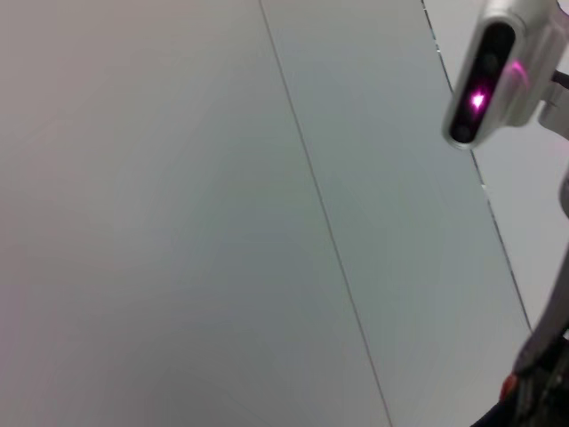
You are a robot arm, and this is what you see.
| depth to the point at (403,290) (cm) | 61.3 |
| the point at (476,387) camera depth (cm) | 66.4 |
| foreground pick, the point at (379,371) vs the point at (94,116) | point at (94,116) |
| nearer item, the point at (420,368) vs the point at (300,321) | point at (300,321) |
| depth of the point at (298,305) (cm) | 51.2 |
| the point at (300,321) distance from the point at (379,371) (cm) | 12.0 |
